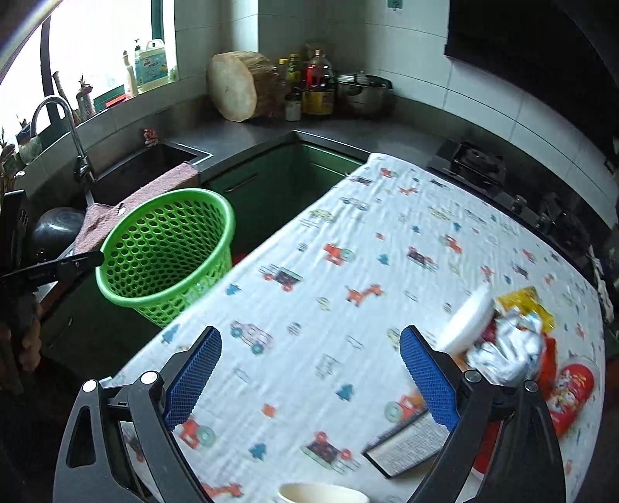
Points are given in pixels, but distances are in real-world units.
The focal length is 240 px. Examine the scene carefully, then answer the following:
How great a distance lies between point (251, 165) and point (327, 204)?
1.237 ft

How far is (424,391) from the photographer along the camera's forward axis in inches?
3.09

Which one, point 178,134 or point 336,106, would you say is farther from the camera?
point 336,106

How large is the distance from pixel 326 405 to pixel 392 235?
0.897 feet

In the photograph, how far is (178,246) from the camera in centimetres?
49.9

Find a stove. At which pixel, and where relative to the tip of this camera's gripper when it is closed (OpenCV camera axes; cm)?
(476,158), offset (55.6, -38.5, 46.3)

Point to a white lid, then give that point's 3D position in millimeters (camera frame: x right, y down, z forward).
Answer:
[468,320], at (150, 54, 183)

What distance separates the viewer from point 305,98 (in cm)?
75.4

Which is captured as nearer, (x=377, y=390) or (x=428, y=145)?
(x=377, y=390)

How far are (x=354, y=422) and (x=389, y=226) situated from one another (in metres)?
0.30

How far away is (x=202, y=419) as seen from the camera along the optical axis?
7.46 inches

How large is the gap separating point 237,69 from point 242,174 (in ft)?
1.36

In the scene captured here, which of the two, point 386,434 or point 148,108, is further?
point 148,108

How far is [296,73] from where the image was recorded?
2.476 ft

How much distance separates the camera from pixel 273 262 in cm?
32.6

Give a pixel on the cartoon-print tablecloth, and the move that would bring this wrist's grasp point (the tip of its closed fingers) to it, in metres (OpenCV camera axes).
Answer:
(348, 240), offset (0.059, -0.071, 0.227)

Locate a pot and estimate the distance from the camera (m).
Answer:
(359, 96), 0.781 m

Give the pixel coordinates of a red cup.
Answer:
[573, 390]

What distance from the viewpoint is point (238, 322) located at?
26.6cm

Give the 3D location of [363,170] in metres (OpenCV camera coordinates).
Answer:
(0.125, -0.210, 0.501)

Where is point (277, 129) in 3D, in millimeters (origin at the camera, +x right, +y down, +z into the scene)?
(-109, -460, 723)

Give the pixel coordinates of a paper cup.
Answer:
[321, 493]

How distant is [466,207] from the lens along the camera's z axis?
0.44 m
